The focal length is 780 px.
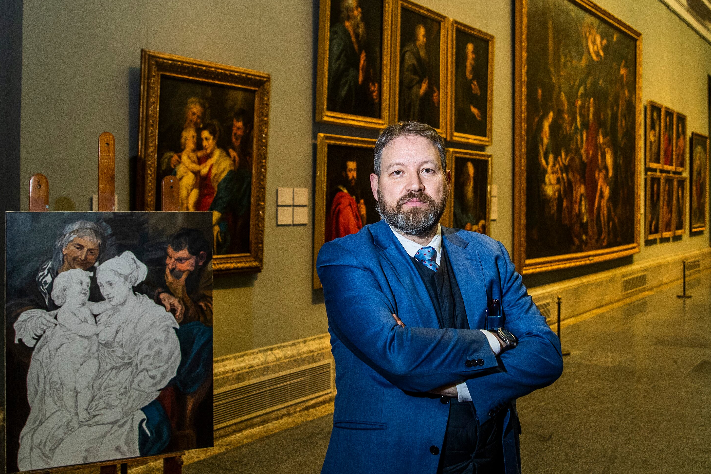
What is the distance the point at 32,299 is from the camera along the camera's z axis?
348 cm

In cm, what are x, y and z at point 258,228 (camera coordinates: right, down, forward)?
(-71, -7, 585)

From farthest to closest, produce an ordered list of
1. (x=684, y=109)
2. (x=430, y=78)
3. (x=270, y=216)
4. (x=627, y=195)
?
(x=684, y=109) → (x=627, y=195) → (x=430, y=78) → (x=270, y=216)

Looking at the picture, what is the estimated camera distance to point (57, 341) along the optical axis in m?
3.51

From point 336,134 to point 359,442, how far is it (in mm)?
4741

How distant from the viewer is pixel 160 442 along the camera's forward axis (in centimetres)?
371

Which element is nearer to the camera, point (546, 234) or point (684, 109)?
point (546, 234)

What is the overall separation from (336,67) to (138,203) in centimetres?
230

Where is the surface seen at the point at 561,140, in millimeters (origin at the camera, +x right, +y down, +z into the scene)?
(2962, -1389, 10933)

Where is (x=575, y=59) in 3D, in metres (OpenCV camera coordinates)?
(3.32, -2.67, 11.37)

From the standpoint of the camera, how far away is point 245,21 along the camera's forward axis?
5819mm

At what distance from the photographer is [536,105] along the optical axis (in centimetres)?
1018

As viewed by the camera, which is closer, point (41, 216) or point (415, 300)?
point (415, 300)

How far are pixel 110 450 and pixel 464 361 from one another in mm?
2219

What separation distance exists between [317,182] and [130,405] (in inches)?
125

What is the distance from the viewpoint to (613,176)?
13.0 meters

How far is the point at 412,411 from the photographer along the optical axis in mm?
2104

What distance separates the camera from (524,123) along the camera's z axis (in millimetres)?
9824

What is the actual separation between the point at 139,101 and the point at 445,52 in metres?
3.97

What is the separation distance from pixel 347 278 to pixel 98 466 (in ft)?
10.9

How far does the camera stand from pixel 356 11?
674cm

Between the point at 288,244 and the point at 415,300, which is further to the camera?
the point at 288,244

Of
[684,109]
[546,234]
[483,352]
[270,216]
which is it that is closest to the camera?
[483,352]
